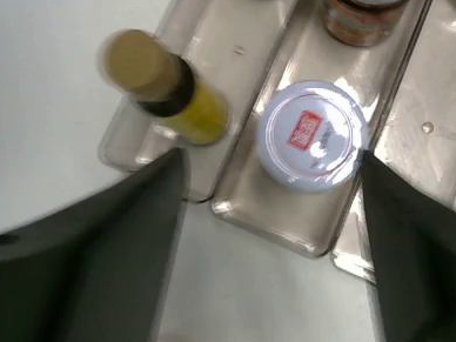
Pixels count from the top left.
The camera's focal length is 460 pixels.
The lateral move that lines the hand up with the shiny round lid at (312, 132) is 0.7 inches to the right.
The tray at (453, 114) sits 9.3 inches from the gripper's fingertips.
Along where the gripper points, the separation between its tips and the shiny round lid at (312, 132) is 2.6 inches.
